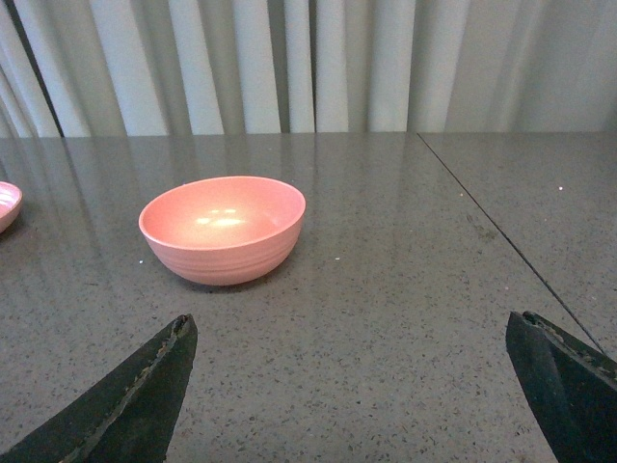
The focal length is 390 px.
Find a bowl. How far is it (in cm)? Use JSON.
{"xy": [224, 229], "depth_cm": 39.5}
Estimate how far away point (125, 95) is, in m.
0.69
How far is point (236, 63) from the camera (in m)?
0.69
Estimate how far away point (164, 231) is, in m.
0.35
